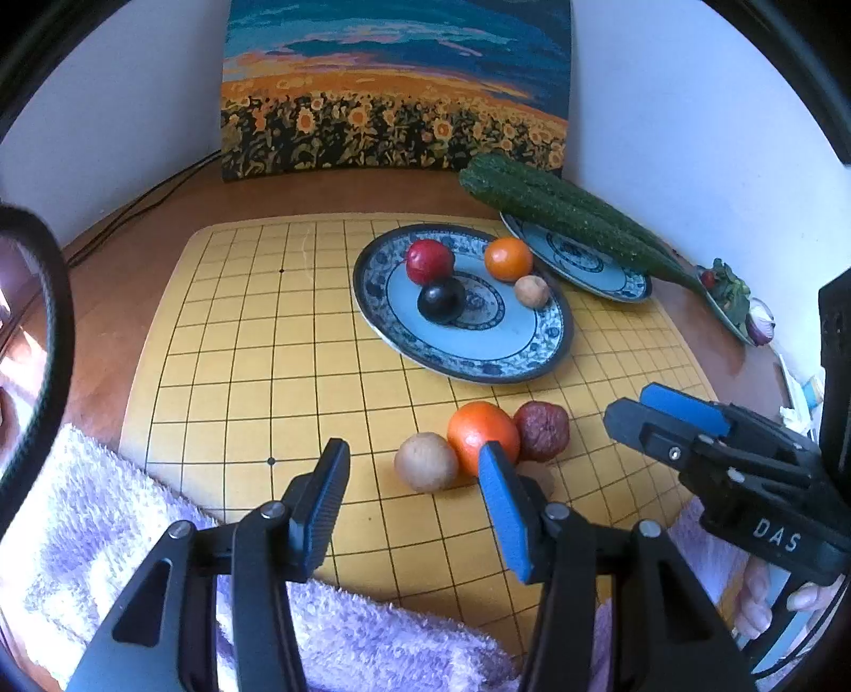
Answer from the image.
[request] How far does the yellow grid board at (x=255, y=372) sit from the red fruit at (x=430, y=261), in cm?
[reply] 12.2 cm
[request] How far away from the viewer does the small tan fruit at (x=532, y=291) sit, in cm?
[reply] About 20.6 cm from the camera.
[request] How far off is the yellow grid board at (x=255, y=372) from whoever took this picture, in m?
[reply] Roughly 0.162 m.
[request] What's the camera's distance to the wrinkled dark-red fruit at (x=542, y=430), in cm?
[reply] About 13.9 cm.
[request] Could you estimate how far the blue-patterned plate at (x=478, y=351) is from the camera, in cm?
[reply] About 18.9 cm from the camera.
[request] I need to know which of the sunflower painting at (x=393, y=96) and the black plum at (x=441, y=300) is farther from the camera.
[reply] The sunflower painting, by depth.
